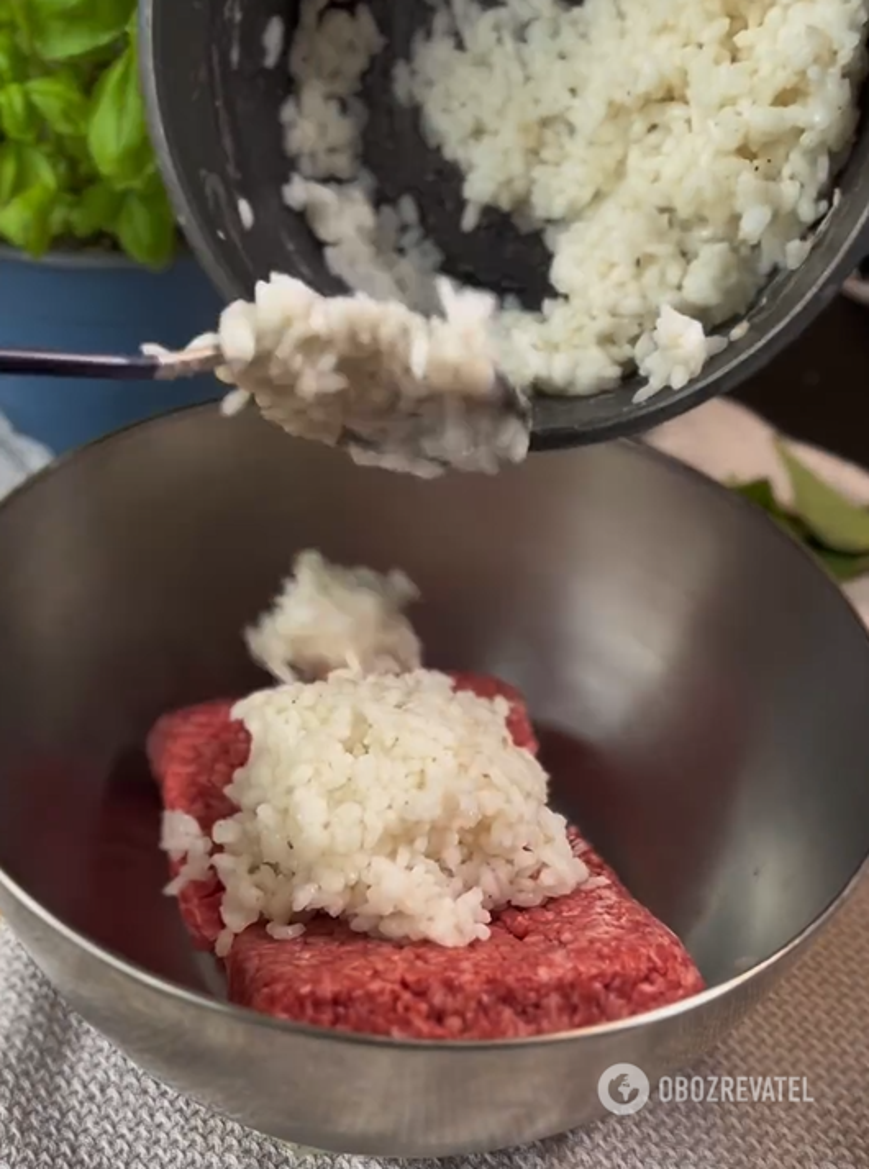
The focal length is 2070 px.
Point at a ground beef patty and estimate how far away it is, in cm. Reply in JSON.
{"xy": [423, 979], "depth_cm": 54.4}
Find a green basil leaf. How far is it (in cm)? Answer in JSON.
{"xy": [120, 125], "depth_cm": 63.1}
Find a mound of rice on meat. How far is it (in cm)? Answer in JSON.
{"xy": [371, 784], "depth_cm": 59.0}
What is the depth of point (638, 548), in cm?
68.3
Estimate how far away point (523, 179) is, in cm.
63.2
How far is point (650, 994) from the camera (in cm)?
55.4
